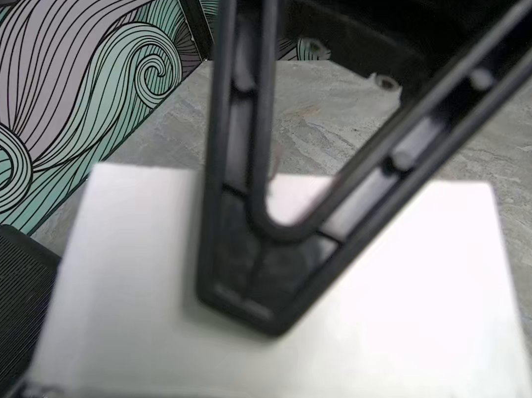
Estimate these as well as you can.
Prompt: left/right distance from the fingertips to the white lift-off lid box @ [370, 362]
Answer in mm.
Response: 12 mm to the right.

